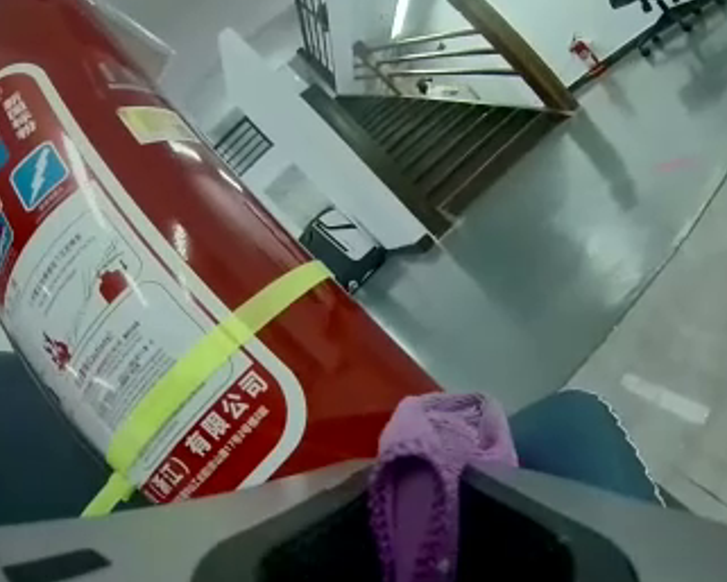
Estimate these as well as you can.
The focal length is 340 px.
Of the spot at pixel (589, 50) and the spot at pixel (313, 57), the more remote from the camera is the spot at pixel (313, 57).
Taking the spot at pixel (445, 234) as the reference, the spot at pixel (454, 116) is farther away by 81cm.
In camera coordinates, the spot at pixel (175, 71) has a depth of 502cm.
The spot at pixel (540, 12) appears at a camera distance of 248cm.
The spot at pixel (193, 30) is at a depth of 476cm.
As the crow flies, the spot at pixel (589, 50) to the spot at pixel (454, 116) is 149cm.
